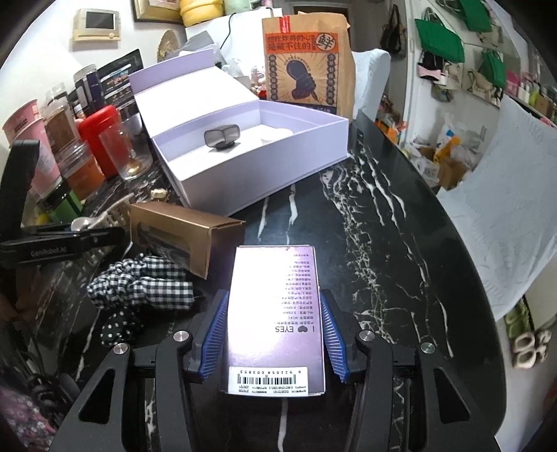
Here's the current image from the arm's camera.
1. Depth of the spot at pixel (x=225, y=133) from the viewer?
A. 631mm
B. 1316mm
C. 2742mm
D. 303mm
D
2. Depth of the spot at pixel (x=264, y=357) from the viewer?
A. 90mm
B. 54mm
A
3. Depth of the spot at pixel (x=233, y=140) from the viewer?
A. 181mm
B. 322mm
B
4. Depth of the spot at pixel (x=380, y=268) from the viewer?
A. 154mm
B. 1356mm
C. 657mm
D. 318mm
A
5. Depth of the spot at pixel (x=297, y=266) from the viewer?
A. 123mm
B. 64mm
A
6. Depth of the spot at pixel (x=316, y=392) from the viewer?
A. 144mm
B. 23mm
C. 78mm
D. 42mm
C
